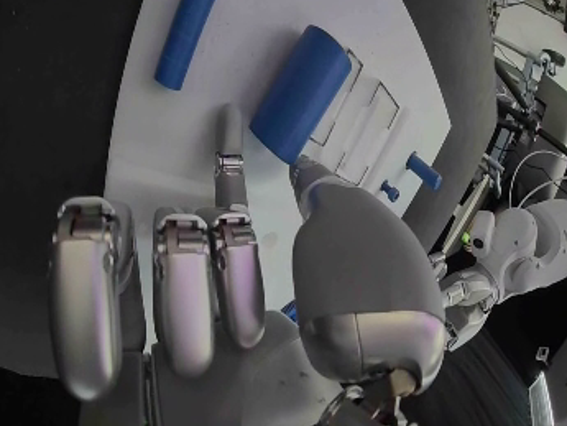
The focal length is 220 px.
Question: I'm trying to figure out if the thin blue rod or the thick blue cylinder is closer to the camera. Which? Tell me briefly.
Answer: The nearer one is the thin blue rod.

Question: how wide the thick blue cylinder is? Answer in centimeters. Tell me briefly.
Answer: Somewhere near 3.1 centimetres.

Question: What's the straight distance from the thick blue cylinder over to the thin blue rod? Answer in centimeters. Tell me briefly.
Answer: ~6.1 centimetres

